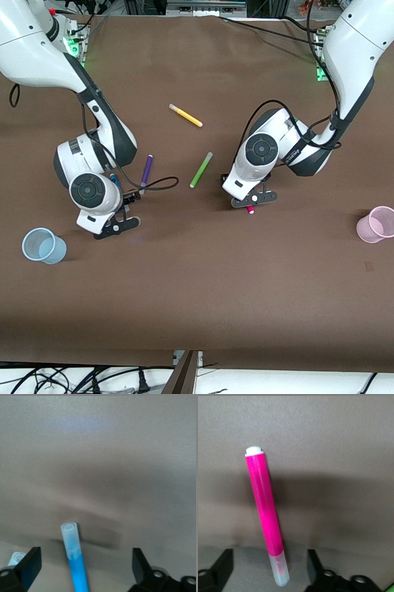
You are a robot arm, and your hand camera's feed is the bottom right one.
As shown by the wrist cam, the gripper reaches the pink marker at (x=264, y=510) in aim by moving up.
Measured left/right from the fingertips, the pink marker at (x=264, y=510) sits 0.003 meters to the left.
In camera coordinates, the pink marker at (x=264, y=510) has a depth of 0.136 meters.
